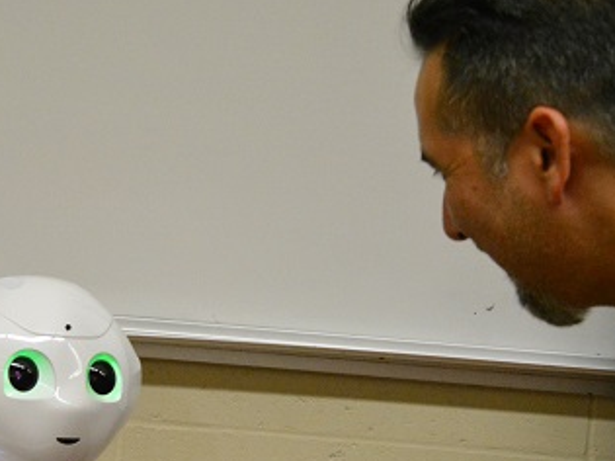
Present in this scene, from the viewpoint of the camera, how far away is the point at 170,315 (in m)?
2.27

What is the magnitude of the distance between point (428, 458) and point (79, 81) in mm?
794

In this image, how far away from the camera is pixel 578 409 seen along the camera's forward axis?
2270 mm

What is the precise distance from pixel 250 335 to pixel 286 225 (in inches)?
7.0

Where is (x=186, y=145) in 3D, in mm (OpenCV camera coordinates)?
(-187, -131, 2284)

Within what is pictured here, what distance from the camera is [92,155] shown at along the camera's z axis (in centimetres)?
228

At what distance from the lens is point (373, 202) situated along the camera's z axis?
7.52ft

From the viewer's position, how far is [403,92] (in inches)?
90.7

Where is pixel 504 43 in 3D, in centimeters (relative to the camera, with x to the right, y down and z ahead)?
(18, -17, 137)

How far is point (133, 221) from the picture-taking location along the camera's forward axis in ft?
7.47

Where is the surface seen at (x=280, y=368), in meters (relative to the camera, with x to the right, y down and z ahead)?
(-0.04, 0.21, 2.26)

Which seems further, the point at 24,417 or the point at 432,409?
the point at 432,409

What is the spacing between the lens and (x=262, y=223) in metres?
2.28

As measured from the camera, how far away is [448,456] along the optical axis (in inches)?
89.6

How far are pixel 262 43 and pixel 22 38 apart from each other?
0.37 metres

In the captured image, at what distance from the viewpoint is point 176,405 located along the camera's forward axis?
2.27 meters

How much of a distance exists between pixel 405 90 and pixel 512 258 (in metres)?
0.93

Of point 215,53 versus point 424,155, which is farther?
point 215,53

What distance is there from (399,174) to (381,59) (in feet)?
0.59

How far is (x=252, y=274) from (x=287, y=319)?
0.29 feet

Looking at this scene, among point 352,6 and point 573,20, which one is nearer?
point 573,20
